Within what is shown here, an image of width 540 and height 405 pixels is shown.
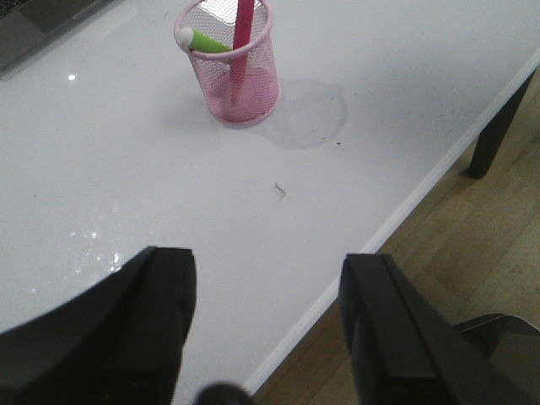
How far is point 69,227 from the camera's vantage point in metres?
0.399

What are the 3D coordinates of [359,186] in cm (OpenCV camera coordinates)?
(8.1, 0.2, 37.6)

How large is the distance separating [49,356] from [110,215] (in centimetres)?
35.3

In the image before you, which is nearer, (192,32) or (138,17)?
(192,32)

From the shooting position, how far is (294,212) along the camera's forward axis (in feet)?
1.222

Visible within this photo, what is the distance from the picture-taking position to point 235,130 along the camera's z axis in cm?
42.8

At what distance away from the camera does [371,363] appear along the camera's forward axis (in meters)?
0.083

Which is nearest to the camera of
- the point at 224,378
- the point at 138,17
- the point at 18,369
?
the point at 18,369

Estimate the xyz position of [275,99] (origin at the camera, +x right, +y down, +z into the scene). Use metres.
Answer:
(0.005, -0.088, 0.428)

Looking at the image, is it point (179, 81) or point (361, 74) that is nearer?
point (361, 74)

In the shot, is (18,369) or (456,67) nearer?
(18,369)

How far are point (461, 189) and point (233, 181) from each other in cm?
89.1

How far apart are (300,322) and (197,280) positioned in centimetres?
9.4

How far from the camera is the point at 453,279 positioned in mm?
997

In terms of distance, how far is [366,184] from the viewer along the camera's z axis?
0.375 m

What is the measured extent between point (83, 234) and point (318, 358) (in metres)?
0.694

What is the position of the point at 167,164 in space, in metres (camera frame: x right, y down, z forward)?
(-0.105, -0.020, 0.419)

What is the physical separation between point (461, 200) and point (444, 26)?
2.420 feet

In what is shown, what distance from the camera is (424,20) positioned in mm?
463

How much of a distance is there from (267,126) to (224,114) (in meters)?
0.046

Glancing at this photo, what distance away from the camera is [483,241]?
1.029 meters

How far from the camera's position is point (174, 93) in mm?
467

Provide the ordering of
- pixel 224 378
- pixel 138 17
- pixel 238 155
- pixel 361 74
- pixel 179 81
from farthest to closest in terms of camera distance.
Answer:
1. pixel 138 17
2. pixel 179 81
3. pixel 361 74
4. pixel 238 155
5. pixel 224 378
